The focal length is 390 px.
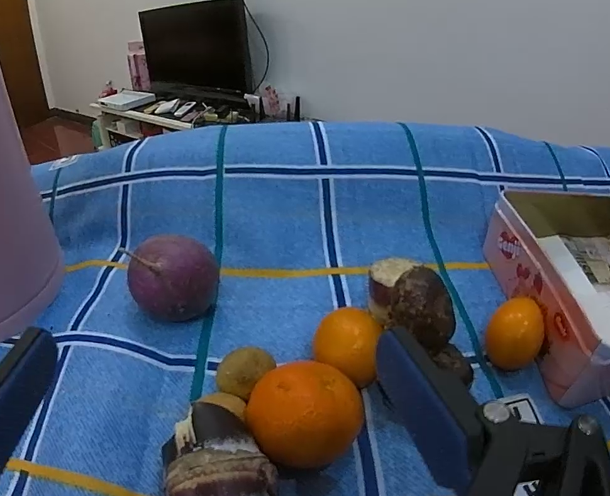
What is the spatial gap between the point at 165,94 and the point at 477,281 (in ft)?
6.667

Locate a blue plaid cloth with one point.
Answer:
(288, 194)

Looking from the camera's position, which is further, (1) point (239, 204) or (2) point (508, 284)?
(1) point (239, 204)

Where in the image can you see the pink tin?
[571,345]

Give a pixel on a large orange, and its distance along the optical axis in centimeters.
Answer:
[304,413], 13.5 centimeters

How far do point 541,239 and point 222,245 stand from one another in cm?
26.1

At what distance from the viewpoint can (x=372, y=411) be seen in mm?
171

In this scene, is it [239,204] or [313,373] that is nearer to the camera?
[313,373]

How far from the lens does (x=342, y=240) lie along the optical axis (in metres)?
0.272

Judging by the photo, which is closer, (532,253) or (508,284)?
(532,253)

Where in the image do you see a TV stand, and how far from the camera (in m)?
(155, 119), 1.645 m

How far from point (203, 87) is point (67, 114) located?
2413 millimetres

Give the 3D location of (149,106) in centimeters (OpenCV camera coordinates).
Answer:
(-79.4, -74.7, 180.6)

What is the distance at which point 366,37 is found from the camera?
1.282 meters

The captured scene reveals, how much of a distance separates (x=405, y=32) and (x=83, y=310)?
1368 mm

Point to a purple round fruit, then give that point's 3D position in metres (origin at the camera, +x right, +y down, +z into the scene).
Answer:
(173, 286), at (-0.067, 0.020, 0.190)

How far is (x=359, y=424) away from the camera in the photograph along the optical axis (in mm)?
145

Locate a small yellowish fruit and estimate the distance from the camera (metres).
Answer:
(244, 371), 0.163 metres

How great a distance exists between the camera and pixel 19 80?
9.495 feet

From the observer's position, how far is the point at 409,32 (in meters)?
1.180

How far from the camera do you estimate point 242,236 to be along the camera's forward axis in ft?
0.864

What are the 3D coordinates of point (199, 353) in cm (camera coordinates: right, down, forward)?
(-5.4, 5.6, 19.2)

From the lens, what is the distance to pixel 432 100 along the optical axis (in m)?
1.265
